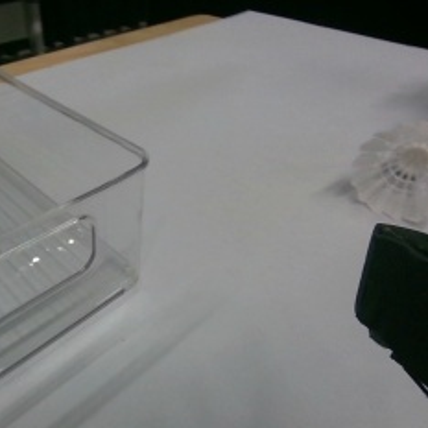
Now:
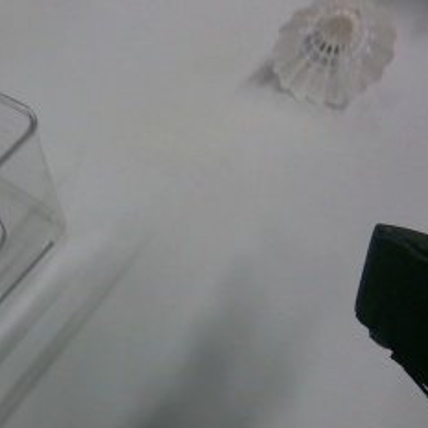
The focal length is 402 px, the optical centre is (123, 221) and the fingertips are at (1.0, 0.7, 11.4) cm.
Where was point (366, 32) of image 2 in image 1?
out of view
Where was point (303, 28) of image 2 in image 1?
[382, 151]
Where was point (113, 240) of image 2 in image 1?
[183, 300]
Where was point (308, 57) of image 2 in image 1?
[384, 179]
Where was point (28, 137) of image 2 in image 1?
[136, 171]
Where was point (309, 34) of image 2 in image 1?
[386, 159]
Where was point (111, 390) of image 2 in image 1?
out of view
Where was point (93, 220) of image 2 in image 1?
[165, 279]
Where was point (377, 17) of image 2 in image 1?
out of view
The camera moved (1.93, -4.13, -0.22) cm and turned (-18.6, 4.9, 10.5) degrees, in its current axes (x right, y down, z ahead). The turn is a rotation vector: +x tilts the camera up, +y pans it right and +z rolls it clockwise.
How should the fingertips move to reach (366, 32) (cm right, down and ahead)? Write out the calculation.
Same point in image 1: out of view, so can't triangulate
Estimated depth: about 22.8 cm
Right of the camera: about 13.9 cm
Down from the camera: about -10.9 cm
Offset = (right, down, depth) - fingertips = (13.9, -10.9, 22.8) - (1.0, 0.7, 11.4) = (12.9, -11.6, 11.4) cm
Between the fingers? no
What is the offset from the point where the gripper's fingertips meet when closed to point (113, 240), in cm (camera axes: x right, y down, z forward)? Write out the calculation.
Same point in image 1: (183, 300)
Lens distortion: small
Corrected for the turn = (183, 300) rotated by (18.6, -4.9, -10.5) degrees = (149, 160)
Disparity in y = 160 - 240 = -80 px
Pixels from centre = 160 - 221 = -61 px
Depth = (focal length * move down - pixels from centre * move ahead) / disparity = (402 * (-4.13) - (-61) * (-0.22)) / (-80) = (-1660.26 - 13.42) / (-80) = -1673.68 / (-80) = 20.9 cm
Right of the camera = (x - centre x) * depth / focal length = (113 - 123) * 20.9 / 402 = -0.5 cm
Down from the camera = (y - centre y) * depth / focal length = (240 - 221) * 20.9 / 402 = 1.0 cm
Offset = (right, down, depth) - fingertips = (-0.5, 1.0, 20.9) - (1.0, 0.7, 11.4) = (-1.5, 0.3, 9.5) cm
Between the fingers? no
